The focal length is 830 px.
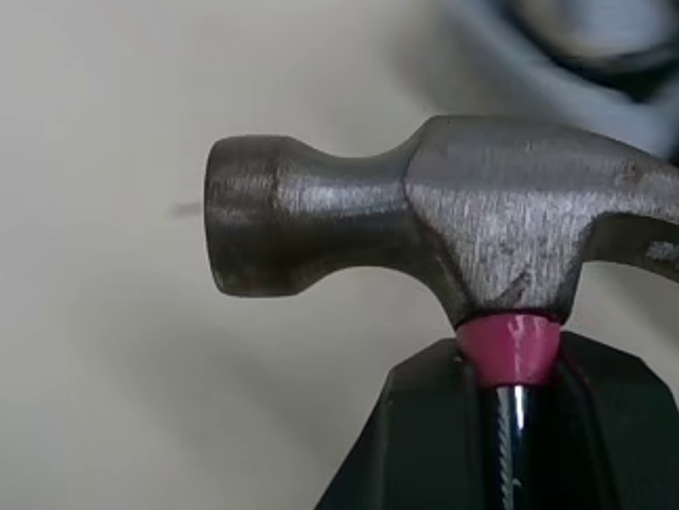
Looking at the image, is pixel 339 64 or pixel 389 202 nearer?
pixel 389 202

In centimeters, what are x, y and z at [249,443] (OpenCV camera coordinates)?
(-1.6, 3.4, 15.0)

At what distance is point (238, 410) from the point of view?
0.151 metres

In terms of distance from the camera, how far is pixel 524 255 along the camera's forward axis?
0.088 meters

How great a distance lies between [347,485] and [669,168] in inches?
2.03

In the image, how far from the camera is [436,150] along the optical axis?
0.305 feet

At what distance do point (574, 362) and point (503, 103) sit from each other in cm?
9.7

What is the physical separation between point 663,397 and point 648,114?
0.326ft

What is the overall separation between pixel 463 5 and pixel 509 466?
112 millimetres

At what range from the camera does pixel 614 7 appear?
0.560ft

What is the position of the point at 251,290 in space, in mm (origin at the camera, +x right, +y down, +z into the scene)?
(-10, 4, 99)

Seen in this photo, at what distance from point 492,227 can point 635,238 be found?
0.057 feet

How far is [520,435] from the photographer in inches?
3.18

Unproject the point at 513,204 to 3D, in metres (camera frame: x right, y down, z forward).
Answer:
(0.019, -0.005, 0.090)

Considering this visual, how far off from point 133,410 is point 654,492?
0.364 feet

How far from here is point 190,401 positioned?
15.3 cm

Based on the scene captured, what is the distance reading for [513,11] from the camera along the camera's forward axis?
16.7 cm

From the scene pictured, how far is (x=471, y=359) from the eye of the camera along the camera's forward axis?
87 mm

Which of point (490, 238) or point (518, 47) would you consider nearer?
point (490, 238)

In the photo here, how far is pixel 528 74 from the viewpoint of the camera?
160 millimetres
